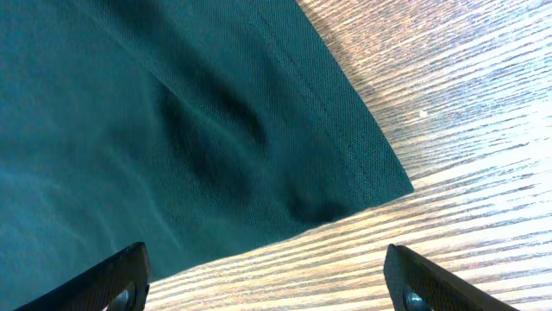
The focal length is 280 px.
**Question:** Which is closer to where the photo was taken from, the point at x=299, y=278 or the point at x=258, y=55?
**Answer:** Between the point at x=258, y=55 and the point at x=299, y=278, the nearer to the camera turns out to be the point at x=258, y=55.

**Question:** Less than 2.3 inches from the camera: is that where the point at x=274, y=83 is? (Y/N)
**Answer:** N

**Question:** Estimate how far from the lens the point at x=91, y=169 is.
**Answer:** The depth of the point at x=91, y=169 is 6.9 inches.

